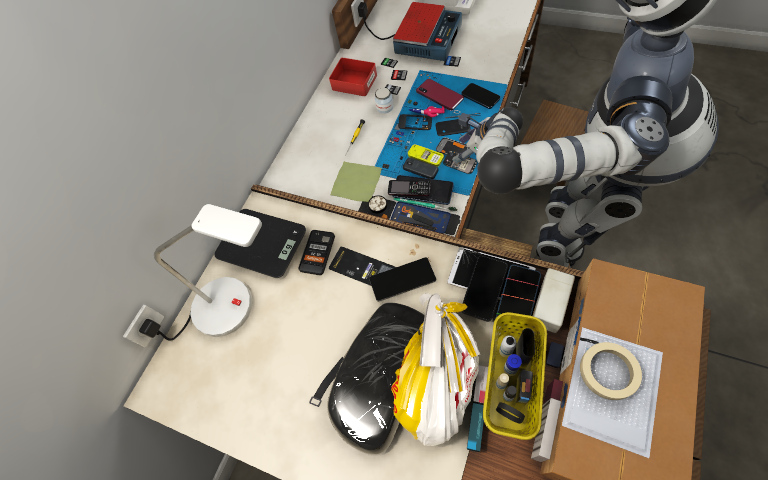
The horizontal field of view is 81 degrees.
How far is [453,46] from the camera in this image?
62.35 inches

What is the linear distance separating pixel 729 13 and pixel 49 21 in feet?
9.51

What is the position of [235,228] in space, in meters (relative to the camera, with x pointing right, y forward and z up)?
(-0.277, 0.844, 0.021)

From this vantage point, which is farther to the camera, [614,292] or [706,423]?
[706,423]

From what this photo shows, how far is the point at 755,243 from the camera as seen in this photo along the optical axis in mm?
1893

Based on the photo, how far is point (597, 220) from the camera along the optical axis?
1.33m

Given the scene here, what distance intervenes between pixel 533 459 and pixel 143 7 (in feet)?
3.90

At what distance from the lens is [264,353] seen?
1.11 m

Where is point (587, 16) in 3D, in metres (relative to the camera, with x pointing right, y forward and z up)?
(1.151, 2.565, 1.264)

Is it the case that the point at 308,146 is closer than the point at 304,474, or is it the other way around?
the point at 304,474

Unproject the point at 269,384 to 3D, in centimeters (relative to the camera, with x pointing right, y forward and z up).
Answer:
(-27.1, 107.5, -34.3)

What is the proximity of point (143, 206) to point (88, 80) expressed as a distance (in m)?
0.29

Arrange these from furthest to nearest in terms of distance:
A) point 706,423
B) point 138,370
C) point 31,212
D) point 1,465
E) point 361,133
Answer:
1. point 706,423
2. point 361,133
3. point 138,370
4. point 1,465
5. point 31,212

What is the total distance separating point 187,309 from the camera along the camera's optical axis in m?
1.20

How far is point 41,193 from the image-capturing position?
2.587ft

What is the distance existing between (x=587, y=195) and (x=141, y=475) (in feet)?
4.95

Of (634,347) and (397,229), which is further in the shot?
(397,229)

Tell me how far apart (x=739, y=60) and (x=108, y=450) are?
318.6cm

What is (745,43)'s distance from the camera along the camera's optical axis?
238.6 cm

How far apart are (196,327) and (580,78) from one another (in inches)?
90.37

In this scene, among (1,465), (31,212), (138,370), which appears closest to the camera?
(31,212)

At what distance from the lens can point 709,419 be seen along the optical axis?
5.266ft

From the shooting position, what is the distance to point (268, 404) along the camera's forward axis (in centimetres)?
105.3
